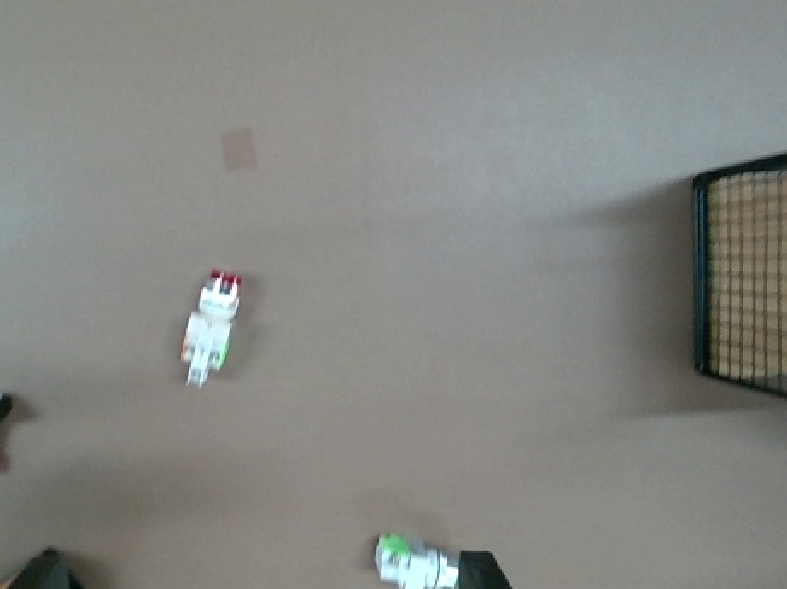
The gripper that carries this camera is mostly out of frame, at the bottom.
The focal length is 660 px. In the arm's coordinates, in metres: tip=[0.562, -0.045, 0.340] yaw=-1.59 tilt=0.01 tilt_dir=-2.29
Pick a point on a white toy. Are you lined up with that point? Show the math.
White toy: pixel (214, 325)
Where the gripper would land: (293, 359)
Gap right in the picture: about -0.056 m
Gap up in the picture: about 0.030 m
Picture right, in the arm's axes = (cos(yaw), sin(yaw)) = (cos(-1.59), sin(-1.59)) = (-0.019, -1.000)
Picture up, in the arm's axes = (-sin(yaw), cos(yaw)) = (1.000, -0.019)
Move = gap right * picture right + gap up * picture up = -0.056 * (-0.019, -1.000) + 0.030 * (1.000, -0.019) = (0.031, 0.055) m
Goal = tip + move = (0.562, -0.045) + (0.031, 0.055) = (0.593, 0.010) m
Length of the move = sqrt(0.031^2 + 0.055^2) = 0.063 m
Lined up (within 0.02 m)? 0.063 >= 0.02, so no
